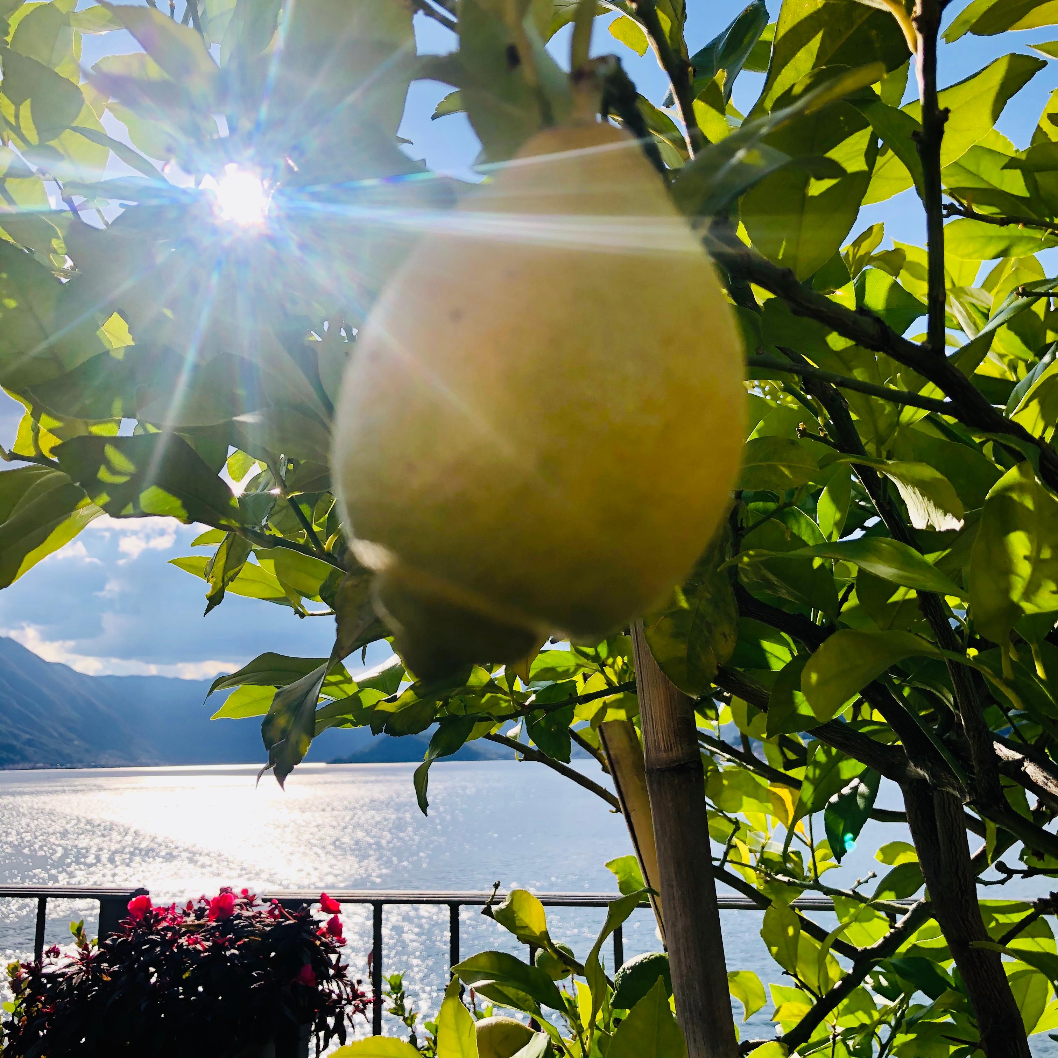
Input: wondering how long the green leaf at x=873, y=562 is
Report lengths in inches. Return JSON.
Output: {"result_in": 4.2}
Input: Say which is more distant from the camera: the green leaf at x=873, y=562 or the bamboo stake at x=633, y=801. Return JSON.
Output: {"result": "bamboo stake"}
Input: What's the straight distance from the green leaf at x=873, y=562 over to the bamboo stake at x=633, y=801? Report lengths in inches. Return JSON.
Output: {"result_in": 21.7}
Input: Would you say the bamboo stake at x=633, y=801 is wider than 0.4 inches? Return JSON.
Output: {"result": true}
